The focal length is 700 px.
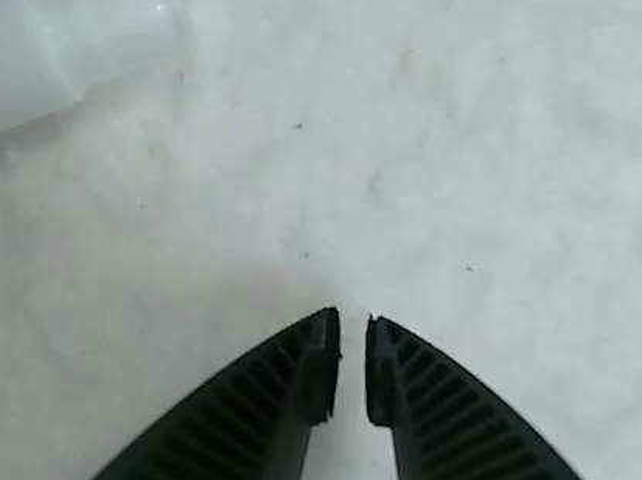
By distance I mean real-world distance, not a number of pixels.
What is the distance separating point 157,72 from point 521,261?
3.27 inches

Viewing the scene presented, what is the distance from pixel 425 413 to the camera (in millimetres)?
105

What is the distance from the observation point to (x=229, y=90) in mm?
146

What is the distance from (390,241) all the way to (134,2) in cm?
6.7

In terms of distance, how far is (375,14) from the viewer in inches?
5.74

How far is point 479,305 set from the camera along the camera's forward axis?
0.139 m

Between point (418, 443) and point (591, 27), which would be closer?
point (418, 443)

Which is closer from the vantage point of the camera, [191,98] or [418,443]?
[418,443]

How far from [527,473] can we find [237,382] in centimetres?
4.7

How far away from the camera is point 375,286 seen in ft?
0.460

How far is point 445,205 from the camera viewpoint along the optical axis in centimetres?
14.1

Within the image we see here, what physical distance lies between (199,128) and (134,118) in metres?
0.013

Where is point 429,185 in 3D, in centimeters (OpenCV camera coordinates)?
(2.2, -1.1, 14.2)

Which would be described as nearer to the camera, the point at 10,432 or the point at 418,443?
the point at 418,443

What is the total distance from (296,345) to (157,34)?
0.068 m

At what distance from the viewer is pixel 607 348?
0.136 m

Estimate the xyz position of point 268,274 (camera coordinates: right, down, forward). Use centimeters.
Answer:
(-1.1, 0.7, 14.1)

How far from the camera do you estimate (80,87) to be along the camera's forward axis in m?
0.135

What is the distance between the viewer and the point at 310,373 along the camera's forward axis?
0.379ft

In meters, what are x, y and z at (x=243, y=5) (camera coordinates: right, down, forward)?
(-0.016, -0.048, 0.147)

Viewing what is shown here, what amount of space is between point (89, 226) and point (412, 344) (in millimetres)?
69
